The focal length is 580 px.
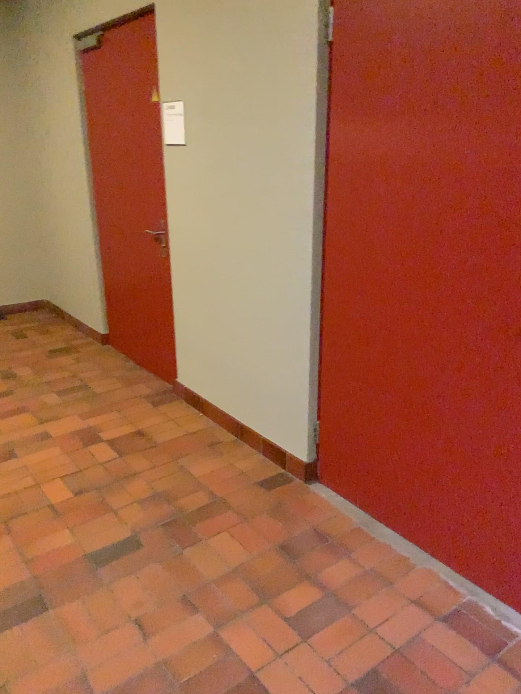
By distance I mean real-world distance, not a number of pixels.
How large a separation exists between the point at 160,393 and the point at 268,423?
1.02 meters

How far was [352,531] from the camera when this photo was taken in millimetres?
2348

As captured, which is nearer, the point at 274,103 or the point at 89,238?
the point at 274,103

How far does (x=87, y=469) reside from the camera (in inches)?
110

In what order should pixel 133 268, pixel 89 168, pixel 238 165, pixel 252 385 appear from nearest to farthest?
pixel 238 165 → pixel 252 385 → pixel 133 268 → pixel 89 168

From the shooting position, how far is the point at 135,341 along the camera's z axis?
13.5 feet

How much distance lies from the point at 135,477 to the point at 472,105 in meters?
2.08

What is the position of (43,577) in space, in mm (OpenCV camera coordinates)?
(-783, 863, 2088)

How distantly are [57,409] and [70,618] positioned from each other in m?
1.71

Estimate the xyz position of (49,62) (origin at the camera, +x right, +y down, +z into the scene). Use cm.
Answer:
(-161, -212, 441)

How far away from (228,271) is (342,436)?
1.03 meters

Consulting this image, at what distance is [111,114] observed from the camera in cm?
382

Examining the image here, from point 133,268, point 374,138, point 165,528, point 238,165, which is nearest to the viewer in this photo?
point 374,138

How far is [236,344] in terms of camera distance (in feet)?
9.90

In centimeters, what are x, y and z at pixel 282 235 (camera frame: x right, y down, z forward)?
(10, -46, 253)

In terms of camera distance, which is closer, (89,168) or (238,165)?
(238,165)

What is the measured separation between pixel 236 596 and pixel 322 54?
198 cm

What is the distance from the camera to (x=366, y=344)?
2273 mm

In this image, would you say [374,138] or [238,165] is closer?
[374,138]

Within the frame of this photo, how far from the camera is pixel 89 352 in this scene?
14.4ft

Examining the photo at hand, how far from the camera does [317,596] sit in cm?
201

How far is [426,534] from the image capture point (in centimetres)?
219

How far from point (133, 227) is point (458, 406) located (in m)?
2.60
